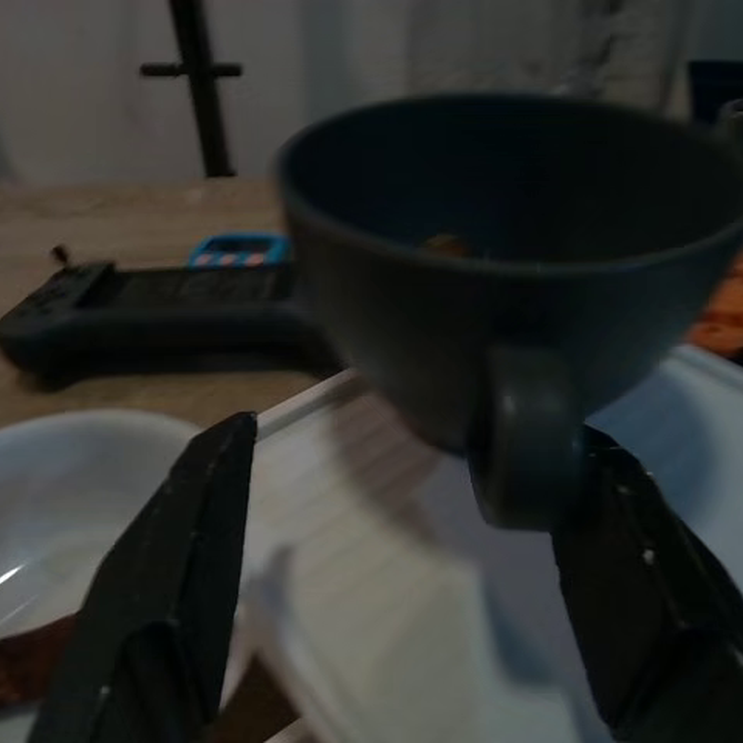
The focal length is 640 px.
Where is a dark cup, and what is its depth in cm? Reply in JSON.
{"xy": [519, 328], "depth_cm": 9.9}
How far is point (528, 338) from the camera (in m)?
0.10
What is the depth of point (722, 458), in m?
0.16
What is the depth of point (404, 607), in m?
0.13
